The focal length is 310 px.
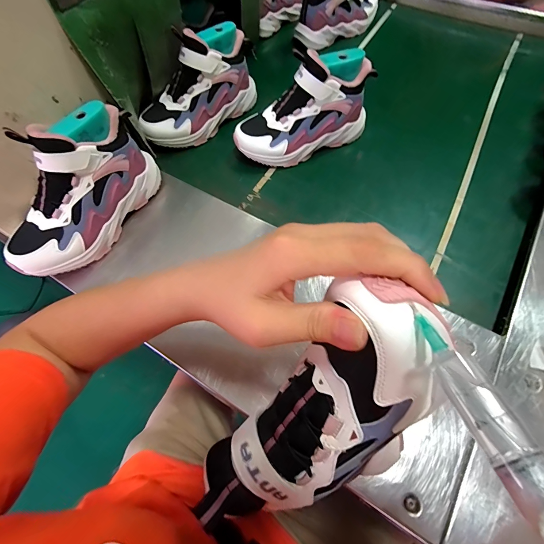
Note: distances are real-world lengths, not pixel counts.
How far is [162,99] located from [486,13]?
0.793 meters

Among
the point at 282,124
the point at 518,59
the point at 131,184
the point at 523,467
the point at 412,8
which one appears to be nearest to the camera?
the point at 523,467

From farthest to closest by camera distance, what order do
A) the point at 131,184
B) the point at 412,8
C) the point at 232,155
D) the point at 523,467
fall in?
1. the point at 412,8
2. the point at 232,155
3. the point at 131,184
4. the point at 523,467

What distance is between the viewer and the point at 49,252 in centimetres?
40.6

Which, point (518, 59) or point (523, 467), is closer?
point (523, 467)

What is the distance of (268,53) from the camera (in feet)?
2.572

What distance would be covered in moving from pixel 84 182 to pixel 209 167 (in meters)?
0.224

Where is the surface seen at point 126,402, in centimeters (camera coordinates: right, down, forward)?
(-48.9, 43.8, 104.4)

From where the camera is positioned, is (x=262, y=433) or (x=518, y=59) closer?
(x=262, y=433)

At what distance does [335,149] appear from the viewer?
577 millimetres

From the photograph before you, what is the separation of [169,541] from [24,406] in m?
0.149

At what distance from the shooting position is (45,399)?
0.742ft

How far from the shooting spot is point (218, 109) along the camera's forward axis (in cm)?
57.4

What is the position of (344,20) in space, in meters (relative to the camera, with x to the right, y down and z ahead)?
(0.164, -0.571, 0.704)

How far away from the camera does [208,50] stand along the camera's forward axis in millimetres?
512

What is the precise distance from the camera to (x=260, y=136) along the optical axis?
20.62 inches

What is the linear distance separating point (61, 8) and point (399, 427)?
1.759ft

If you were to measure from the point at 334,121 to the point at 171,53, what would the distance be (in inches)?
11.77

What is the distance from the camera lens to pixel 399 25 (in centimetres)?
81.7

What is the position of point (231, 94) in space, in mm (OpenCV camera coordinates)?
(-75, -331, 579)

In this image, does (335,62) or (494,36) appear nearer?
(335,62)

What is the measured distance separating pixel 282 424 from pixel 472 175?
544 millimetres

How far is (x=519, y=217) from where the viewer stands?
49.3 centimetres
